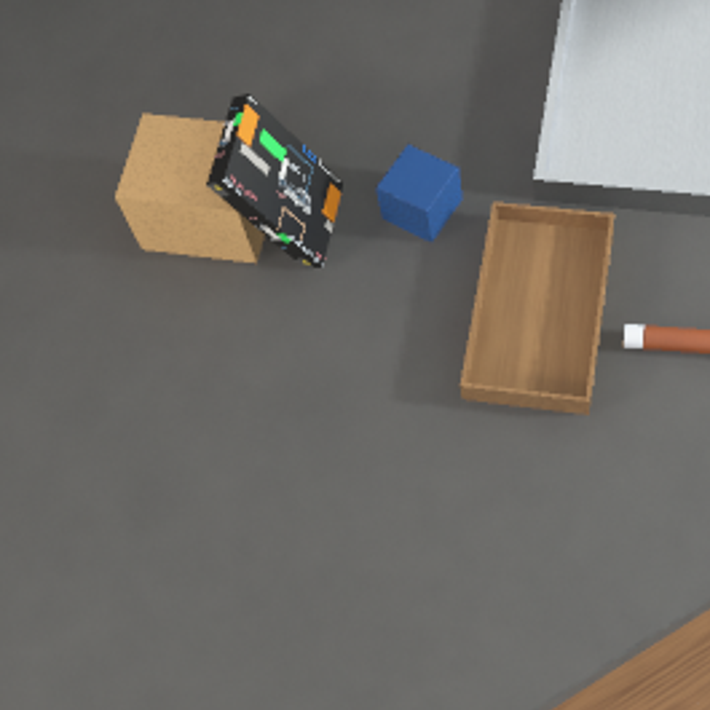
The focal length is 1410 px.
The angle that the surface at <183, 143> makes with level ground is 0°.
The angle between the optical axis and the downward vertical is 28°.
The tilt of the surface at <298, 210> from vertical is 27°.
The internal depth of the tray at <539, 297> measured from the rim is 2.1 centimetres.
